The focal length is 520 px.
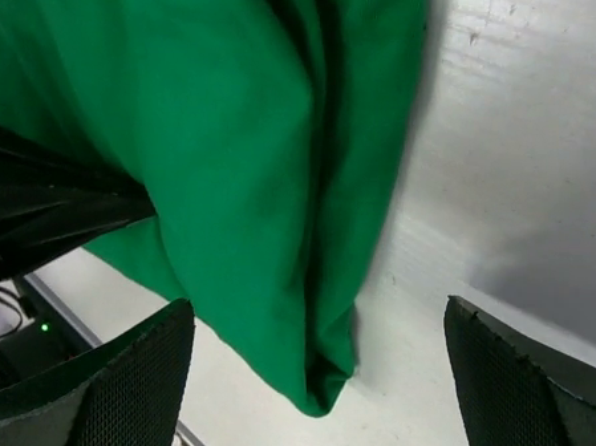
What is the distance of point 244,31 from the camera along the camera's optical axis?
0.423ft

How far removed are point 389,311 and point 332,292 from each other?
22 millimetres

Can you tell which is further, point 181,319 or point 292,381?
point 292,381

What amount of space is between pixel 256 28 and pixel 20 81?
0.535 feet

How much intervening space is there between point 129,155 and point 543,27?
0.536 ft

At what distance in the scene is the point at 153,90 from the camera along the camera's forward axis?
0.566 feet

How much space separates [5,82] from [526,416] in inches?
9.99

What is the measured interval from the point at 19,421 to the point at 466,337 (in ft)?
0.327

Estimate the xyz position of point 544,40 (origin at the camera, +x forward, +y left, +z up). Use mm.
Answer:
(104, -50, 37)

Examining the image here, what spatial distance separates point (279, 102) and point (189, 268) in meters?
0.095

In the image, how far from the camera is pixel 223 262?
0.192 meters

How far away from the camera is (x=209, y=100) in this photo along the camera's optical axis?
0.512 ft

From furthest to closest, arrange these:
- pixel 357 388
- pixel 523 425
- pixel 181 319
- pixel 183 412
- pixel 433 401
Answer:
pixel 183 412 → pixel 357 388 → pixel 433 401 → pixel 181 319 → pixel 523 425

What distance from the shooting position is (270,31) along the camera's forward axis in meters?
0.126

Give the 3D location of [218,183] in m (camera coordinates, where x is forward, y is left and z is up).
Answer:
(0.172, 0.026, 0.013)

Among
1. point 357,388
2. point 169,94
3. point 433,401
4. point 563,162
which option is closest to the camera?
point 563,162

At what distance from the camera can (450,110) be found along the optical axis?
0.418ft

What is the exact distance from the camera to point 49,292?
59.1 cm

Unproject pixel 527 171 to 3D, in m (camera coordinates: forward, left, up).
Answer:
(0.121, -0.054, 0.012)

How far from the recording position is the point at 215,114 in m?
0.157

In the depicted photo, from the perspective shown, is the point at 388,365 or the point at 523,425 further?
the point at 388,365

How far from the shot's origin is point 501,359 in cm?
10.2

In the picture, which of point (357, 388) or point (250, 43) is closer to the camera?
point (250, 43)
